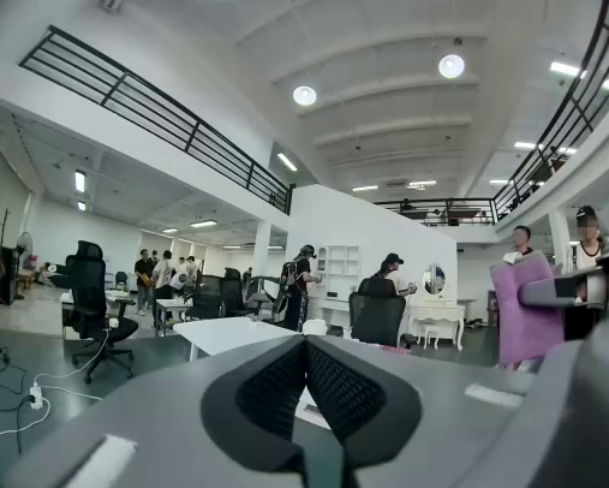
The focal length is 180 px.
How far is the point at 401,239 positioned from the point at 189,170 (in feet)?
13.856

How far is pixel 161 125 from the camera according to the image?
221.4cm

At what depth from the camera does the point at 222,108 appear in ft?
10.864

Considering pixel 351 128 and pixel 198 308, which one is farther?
pixel 351 128

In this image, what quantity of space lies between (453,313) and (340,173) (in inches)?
287.74

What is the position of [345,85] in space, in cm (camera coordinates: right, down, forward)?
(118.2, -465.3, 429.1)

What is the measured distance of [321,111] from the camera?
529.9cm

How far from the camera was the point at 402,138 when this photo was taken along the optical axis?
18.331 feet

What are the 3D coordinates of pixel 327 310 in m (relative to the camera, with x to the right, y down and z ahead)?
(0.478, 1.403, 3.639)

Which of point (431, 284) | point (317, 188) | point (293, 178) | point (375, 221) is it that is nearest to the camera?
point (431, 284)

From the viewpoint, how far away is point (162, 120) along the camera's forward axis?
2.232m

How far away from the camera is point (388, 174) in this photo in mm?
7574

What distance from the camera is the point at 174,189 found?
3.213m

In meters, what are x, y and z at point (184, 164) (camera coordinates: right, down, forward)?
(-1.934, -1.303, 2.494)

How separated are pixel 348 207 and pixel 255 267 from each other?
2610 mm

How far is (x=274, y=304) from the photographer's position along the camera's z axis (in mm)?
2956

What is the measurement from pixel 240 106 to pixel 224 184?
7.640ft

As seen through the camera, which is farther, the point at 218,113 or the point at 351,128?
the point at 351,128

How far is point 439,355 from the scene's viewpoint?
224.2 cm

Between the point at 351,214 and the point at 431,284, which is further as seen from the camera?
the point at 351,214

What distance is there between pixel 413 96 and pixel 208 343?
22.778 ft

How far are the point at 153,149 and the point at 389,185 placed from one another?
848.3 centimetres

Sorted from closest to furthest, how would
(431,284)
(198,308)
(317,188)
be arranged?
1. (198,308)
2. (431,284)
3. (317,188)
